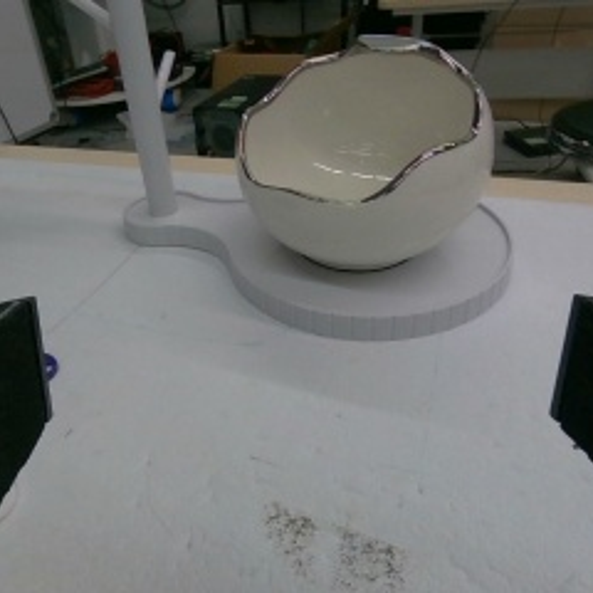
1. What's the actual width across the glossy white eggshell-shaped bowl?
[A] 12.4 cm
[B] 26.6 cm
A
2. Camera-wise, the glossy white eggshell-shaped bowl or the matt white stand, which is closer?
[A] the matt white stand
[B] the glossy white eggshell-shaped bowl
A
